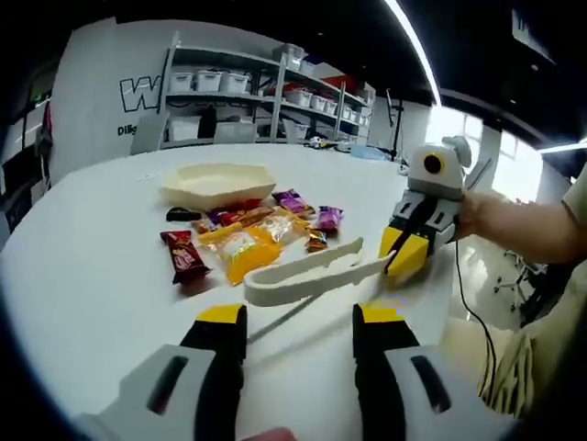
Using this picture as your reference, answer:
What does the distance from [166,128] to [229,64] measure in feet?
4.21

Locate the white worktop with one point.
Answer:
(82,276)

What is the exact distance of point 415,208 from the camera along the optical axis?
0.654 feet

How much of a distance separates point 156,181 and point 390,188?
64.9cm

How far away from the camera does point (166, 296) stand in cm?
12.0

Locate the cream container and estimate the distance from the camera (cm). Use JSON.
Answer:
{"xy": [218, 182], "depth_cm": 36.3}

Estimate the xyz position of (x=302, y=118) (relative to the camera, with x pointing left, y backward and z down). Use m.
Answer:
(-0.088, -3.235, -1.875)

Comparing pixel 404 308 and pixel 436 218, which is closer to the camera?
pixel 404 308

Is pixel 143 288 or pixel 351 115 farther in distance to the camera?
pixel 351 115

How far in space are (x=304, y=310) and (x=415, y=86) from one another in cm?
551.0

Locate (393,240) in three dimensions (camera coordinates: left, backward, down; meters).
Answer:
(-0.093, -0.172, 0.019)

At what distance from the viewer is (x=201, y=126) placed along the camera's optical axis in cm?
204.7

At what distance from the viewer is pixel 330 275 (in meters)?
0.11

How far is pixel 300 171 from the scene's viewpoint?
1.832ft

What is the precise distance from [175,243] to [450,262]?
0.35 meters

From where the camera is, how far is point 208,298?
13.1cm

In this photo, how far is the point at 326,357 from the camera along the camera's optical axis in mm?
102

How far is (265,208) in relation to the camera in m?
0.26

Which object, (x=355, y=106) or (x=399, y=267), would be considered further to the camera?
(x=355, y=106)
